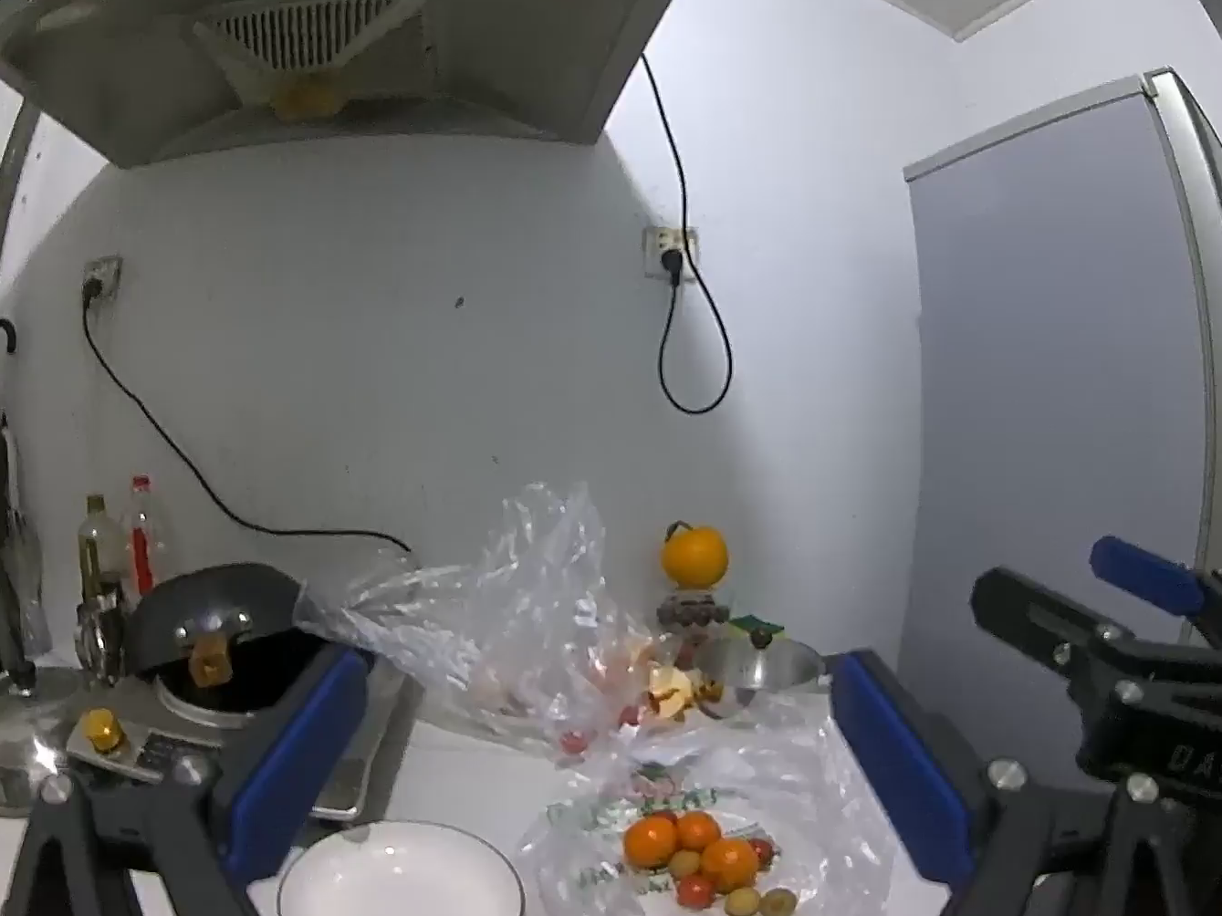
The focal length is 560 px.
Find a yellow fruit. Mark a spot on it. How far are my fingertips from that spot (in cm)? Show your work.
Where the fingertips would meet: pixel (591, 641), depth ~ 13.1 cm
Yellow fruit: pixel (695, 555), depth ~ 77.6 cm
Ahead = object depth - fingertip depth = 77.6 - 13.1 = 64.5 cm
Right of the fingertips ~ 14.5 cm
Down from the fingertips ~ 4.9 cm
Distance = sqrt(ahead**2 + right**2 + down**2) = sqrt(64.5**2 + 14.5**2 + 4.9**2) = 66.3 cm
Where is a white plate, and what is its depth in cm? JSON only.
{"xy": [396, 910], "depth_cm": 30.8}
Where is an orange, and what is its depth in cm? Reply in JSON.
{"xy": [650, 839], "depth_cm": 37.8}
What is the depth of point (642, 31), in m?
0.483
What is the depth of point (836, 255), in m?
0.921
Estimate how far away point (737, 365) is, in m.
0.900
